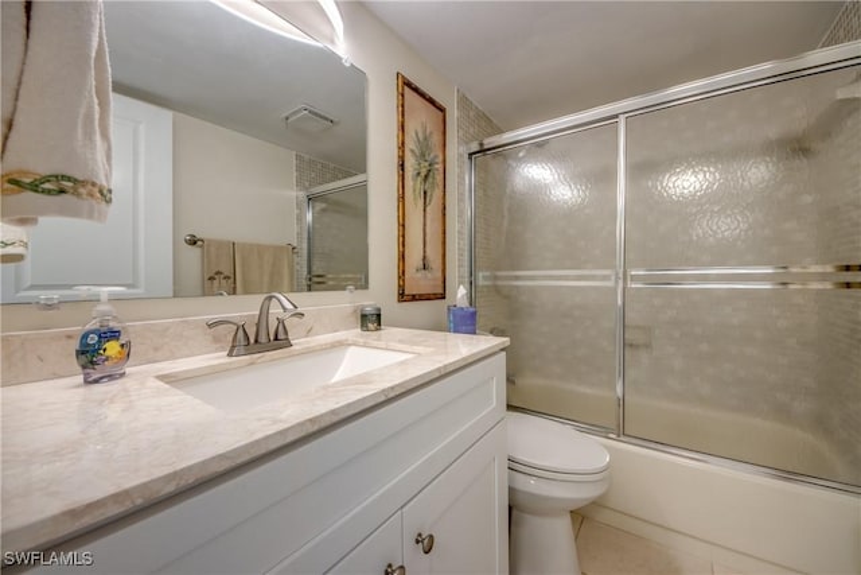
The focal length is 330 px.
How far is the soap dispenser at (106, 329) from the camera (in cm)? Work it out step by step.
Edge pixels: (103, 286), (103, 381)
True size ≈ 17.1 cm
Apparent size = 381 − 286 = 95 px
Distance from the camera = focal length × true size / apparent size = 330 × 17.1 / 95 = 59.4 cm
